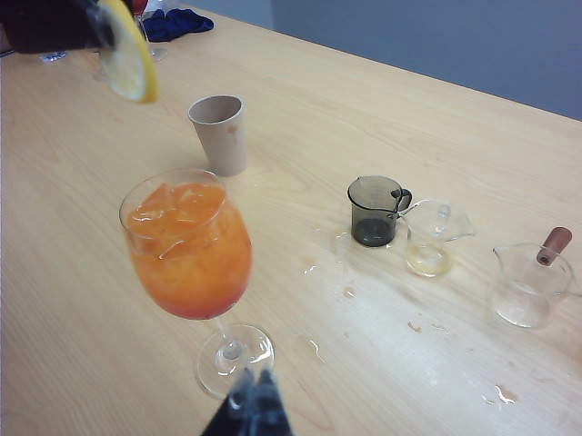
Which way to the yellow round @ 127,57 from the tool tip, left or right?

Left.

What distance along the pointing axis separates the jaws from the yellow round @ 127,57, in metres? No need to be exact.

0.15 meters.

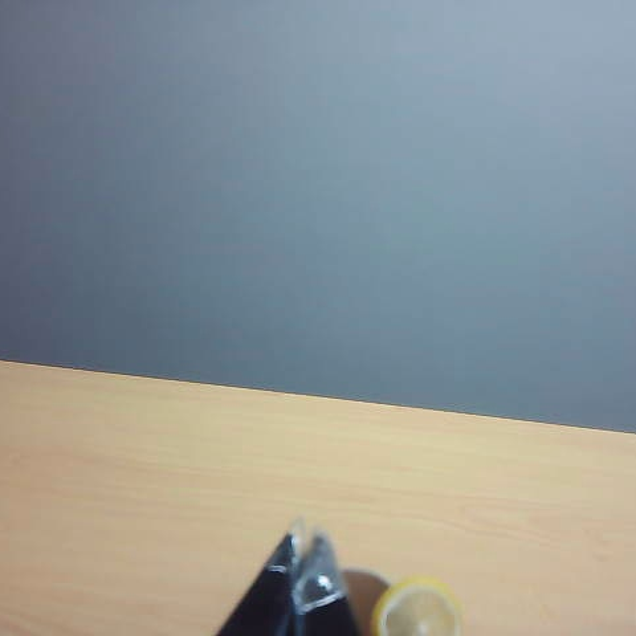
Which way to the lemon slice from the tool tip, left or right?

Right.

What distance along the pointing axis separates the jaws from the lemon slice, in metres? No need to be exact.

0.15 meters.

